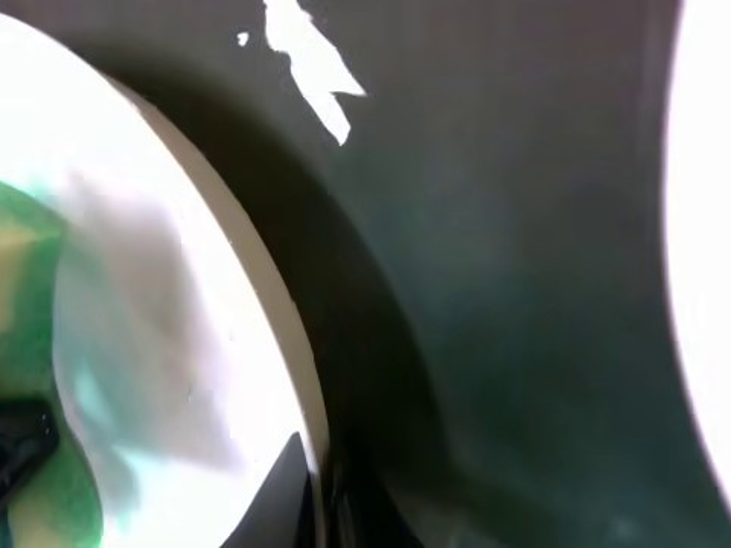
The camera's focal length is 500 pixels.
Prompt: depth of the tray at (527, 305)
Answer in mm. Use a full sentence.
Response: Looking through the camera, the tray at (527, 305) is about 80 millimetres away.

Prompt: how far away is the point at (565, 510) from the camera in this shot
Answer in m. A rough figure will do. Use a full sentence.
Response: From the viewpoint of this photo, the point at (565, 510) is 0.09 metres away.

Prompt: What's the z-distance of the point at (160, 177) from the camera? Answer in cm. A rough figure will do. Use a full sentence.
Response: The estimated depth of the point at (160, 177) from the camera is 10 centimetres.

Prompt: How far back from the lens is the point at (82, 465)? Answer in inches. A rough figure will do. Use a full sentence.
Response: From the lens, the point at (82, 465) is about 5 inches away.

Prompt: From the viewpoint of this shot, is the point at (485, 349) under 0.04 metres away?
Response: no

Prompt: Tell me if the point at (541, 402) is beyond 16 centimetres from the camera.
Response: no

